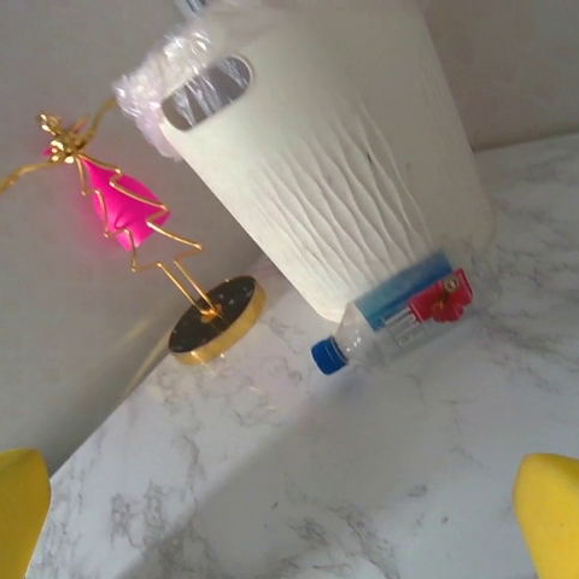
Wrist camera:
What forward distance along the tool axis separates the fingertips from the marble? No need to be exact.
247 mm

To center the gripper on the blue cap, go left or right?
Right

How far do the fingertips need to slide left or right to match up with the marble? No need to be exact.
28 mm to the left

